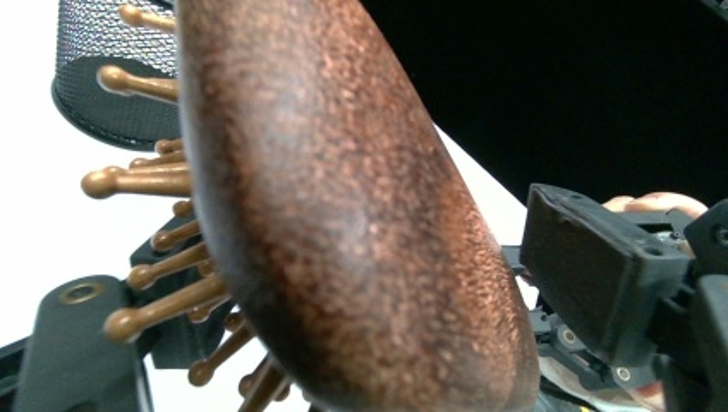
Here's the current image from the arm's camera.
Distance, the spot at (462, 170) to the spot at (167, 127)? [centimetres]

34.0 centimetres

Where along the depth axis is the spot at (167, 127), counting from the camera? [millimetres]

224 millimetres

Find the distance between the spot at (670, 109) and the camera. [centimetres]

65.6 centimetres

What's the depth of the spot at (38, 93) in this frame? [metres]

0.210 metres

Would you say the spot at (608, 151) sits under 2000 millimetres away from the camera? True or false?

true

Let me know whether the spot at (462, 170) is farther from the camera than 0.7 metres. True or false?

false

